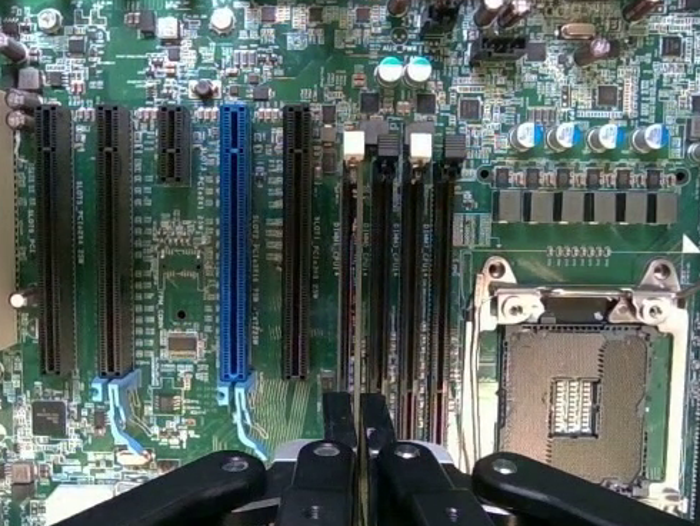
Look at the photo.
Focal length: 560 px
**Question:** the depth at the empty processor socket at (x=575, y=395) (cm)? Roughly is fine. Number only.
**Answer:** 20

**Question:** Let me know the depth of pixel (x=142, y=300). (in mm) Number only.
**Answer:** 190

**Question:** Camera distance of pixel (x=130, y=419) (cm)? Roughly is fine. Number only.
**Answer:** 19

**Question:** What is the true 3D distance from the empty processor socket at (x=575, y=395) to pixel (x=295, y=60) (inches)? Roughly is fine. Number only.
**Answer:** 6

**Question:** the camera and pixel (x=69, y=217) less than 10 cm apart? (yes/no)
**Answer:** no

